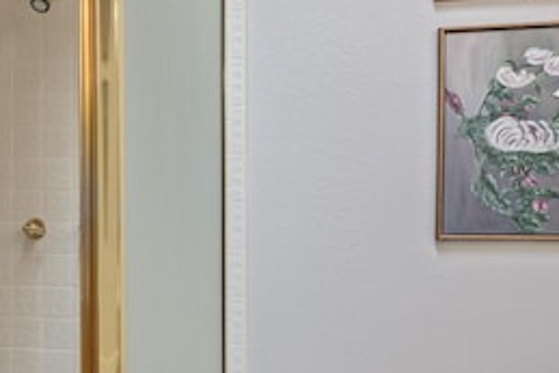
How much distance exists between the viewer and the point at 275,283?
5.14 ft

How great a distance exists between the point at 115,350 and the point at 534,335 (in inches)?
44.5

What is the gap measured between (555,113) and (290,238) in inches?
27.0

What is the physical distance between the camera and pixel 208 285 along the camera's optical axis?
136cm

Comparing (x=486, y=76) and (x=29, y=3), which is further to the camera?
(x=29, y=3)

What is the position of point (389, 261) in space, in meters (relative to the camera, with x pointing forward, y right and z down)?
(1.55, 0.27, 0.20)

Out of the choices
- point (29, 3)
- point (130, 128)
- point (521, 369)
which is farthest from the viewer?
point (29, 3)

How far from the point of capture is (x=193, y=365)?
1191 millimetres

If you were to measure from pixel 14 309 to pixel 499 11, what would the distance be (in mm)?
1595

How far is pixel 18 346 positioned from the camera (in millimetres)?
1783

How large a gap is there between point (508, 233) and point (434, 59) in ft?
1.51

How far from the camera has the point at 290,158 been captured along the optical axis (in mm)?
1585

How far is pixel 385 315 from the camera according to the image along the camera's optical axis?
1.54 metres

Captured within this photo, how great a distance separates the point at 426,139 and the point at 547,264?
41 cm

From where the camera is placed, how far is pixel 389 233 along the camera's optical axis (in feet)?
5.08

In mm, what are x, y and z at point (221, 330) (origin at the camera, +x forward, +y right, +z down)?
(1507, -155, 374)

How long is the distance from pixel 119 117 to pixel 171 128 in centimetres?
29

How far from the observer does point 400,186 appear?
5.10ft

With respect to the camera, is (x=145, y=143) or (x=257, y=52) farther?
(x=257, y=52)

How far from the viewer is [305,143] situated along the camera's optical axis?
1.58m

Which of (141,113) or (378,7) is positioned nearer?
(141,113)

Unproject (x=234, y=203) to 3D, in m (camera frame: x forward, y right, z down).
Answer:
(1.58, -0.13, 0.05)

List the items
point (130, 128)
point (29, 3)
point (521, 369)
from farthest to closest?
point (29, 3)
point (521, 369)
point (130, 128)
